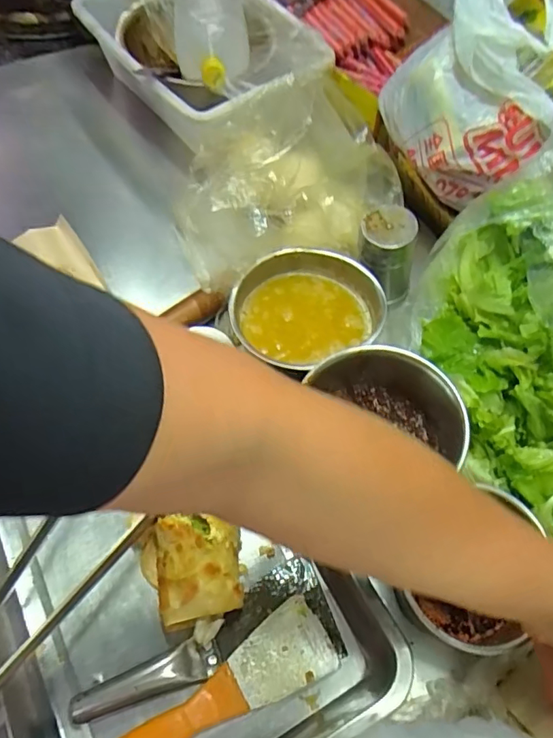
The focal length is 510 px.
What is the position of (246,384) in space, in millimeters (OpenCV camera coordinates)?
(-11, 8, 205)

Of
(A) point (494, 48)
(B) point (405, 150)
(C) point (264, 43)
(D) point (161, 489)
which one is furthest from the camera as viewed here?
(C) point (264, 43)

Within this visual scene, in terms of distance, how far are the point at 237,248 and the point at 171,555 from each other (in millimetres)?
318

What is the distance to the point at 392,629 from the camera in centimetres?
39.8

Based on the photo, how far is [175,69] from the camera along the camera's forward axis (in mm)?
689

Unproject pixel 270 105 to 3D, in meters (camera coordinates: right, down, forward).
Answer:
(-0.002, -0.307, 0.635)

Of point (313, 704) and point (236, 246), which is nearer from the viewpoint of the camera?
point (313, 704)

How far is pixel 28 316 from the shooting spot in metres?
0.17

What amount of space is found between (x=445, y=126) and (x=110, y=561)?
52.5 cm

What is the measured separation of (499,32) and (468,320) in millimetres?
269

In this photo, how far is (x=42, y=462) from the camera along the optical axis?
18.6cm

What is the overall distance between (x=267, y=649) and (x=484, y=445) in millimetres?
276

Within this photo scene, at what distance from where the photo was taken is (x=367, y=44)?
79.2 cm

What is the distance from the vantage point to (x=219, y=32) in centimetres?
61.9

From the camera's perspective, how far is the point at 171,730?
0.39 m

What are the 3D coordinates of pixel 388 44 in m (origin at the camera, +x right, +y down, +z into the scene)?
(0.175, -0.485, 0.802)

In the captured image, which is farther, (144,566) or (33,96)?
(33,96)

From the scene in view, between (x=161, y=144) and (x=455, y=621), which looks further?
(x=161, y=144)

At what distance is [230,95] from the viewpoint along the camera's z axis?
0.64m

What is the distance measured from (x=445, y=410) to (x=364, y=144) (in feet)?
1.12

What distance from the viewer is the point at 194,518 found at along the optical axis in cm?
44.1

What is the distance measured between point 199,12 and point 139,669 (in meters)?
0.69

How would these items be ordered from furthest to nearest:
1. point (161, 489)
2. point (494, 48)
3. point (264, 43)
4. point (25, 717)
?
point (264, 43) → point (494, 48) → point (25, 717) → point (161, 489)
